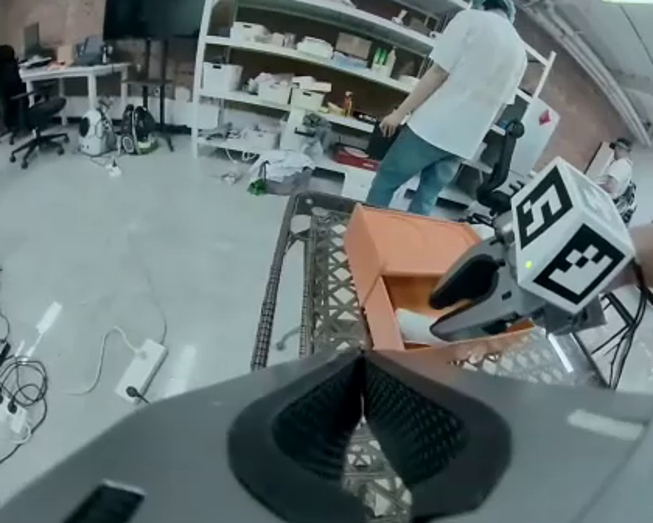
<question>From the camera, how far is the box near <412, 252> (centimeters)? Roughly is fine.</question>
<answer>Relative to the camera, the box near <412, 252> sits at a depth of 32 cm.</answer>
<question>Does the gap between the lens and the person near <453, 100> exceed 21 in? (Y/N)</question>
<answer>Y</answer>
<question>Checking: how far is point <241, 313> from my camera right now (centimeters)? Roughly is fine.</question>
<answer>The distance from the camera to point <241, 313> is 106 cm.</answer>
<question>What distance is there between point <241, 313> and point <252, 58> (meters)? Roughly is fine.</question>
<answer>A straight line from point <241, 313> to point <252, 58> would be 2.38 m long.</answer>
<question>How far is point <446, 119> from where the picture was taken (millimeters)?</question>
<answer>Point <446, 119> is at a depth of 877 mm.</answer>
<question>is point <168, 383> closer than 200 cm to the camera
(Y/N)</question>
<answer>Y</answer>
